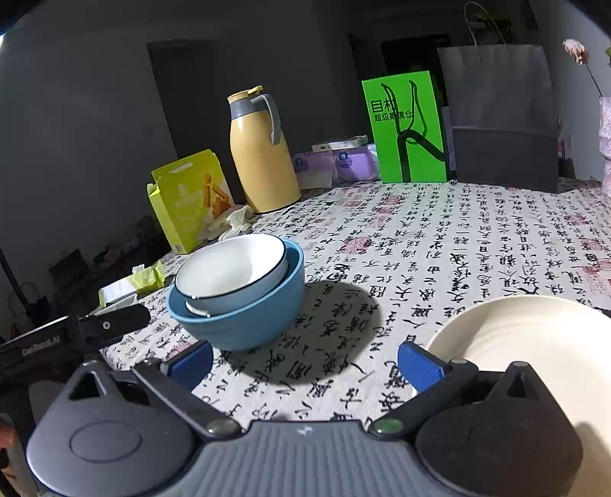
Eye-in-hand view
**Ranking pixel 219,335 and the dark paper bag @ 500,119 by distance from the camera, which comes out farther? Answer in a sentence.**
For pixel 219,335 versus the dark paper bag @ 500,119, the deeper object is the dark paper bag @ 500,119.

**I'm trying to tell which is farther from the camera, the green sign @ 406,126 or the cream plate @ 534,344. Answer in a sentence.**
Of the green sign @ 406,126 and the cream plate @ 534,344, the more remote from the camera is the green sign.

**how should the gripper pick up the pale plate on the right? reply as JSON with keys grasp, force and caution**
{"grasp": "pinch the rim from one side", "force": "gentle but firm", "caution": "keep it level and clear of the bowls"}

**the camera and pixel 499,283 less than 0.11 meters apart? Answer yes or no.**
No

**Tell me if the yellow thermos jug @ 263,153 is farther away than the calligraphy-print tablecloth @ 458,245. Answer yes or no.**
Yes

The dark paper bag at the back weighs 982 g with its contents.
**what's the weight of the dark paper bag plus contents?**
982 g

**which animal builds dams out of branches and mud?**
the beaver

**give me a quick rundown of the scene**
A gripper reaches over a table covered in a cloth printed with black characters. Nested bowls sit near the middle, with a pale plate at the right edge. Behind them are a jug, some boxes and packets, and a dark paper bag.

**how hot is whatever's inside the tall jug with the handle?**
can't tell from a photo

